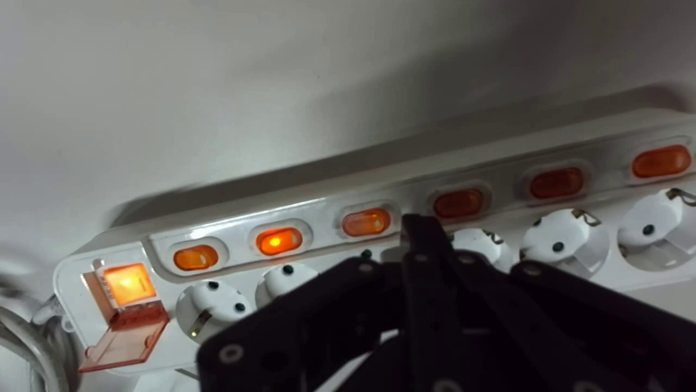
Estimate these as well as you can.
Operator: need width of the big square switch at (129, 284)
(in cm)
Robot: approx. 2.5 centimetres
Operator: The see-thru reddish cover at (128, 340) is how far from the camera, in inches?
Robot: approx. 7.5 inches
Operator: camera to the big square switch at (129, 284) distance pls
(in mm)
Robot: approx. 199 millimetres
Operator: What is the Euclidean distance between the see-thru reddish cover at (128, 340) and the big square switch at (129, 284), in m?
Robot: approx. 0.027 metres
